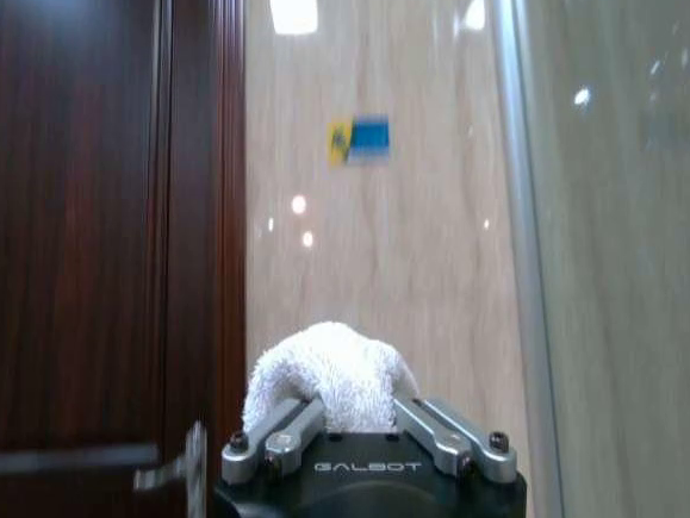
[INFO] range pixel (362, 228) to pixel (186, 269) (cm): 36.8
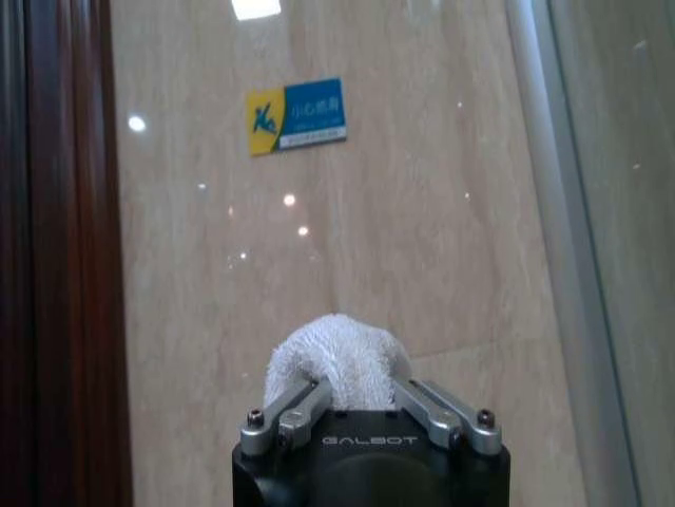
[INFO] range pixel (416, 214) to the towel near (334, 360) (cm): 26.6
